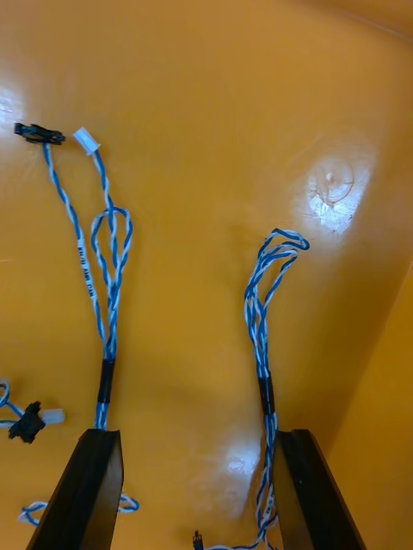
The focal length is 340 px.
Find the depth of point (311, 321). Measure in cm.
14.4

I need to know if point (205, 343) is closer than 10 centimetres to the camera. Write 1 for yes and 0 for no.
0

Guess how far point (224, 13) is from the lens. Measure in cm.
11.6

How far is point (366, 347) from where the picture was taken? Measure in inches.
5.9

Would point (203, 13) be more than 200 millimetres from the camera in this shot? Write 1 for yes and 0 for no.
0

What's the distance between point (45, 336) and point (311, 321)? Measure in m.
0.109

